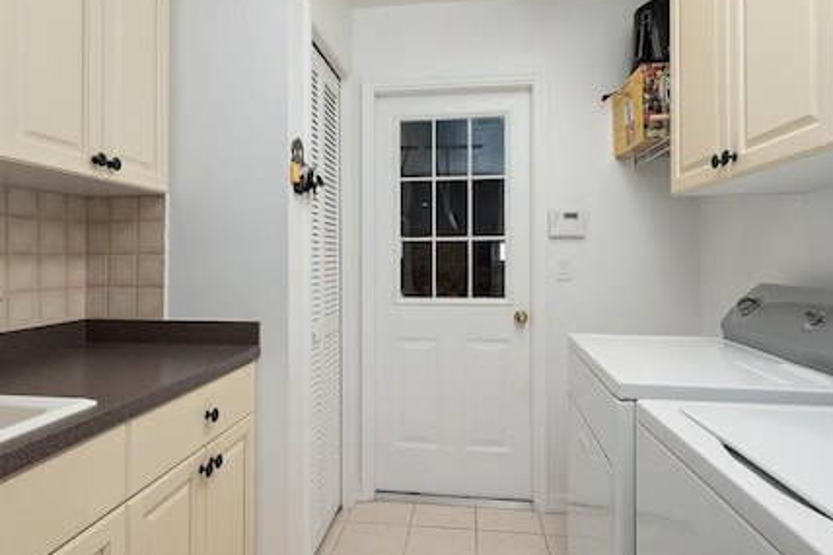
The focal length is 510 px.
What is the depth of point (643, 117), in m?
2.06
